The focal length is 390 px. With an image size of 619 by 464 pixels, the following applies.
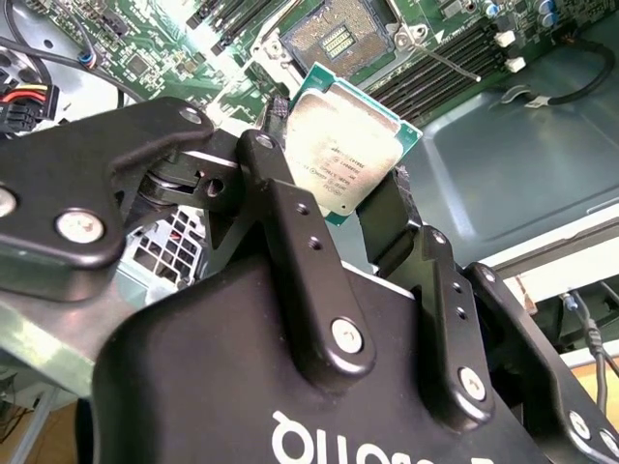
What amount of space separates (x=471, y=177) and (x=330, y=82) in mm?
135

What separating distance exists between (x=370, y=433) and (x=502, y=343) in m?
0.064

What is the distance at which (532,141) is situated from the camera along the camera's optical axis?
0.227 meters

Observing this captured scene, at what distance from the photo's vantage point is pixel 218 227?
0.409 feet

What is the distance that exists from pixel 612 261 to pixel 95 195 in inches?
20.87

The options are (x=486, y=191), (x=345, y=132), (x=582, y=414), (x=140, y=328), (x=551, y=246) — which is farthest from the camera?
(x=486, y=191)

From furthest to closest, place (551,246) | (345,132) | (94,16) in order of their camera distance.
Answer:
(94,16) → (551,246) → (345,132)

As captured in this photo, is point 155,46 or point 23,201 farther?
point 155,46

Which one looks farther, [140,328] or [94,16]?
[94,16]

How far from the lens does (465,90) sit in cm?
27.4

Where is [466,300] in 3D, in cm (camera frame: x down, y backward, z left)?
(1.8, -9.9, -4.1)

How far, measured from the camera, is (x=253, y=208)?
0.100m

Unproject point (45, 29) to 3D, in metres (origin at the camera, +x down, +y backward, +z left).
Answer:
(-0.140, -0.263, 0.182)

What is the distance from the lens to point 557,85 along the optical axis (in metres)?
0.236

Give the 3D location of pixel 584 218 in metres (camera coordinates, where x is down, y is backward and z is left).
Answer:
(-0.005, -0.166, -0.121)

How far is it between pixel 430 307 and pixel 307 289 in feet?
0.123

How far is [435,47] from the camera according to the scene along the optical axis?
25.6 cm

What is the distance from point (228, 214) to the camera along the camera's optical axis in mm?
124

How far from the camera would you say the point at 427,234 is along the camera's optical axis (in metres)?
0.124

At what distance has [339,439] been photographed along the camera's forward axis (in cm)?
6.2

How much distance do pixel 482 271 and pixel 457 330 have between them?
0.045 metres

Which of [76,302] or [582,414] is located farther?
[582,414]

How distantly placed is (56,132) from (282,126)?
74 millimetres
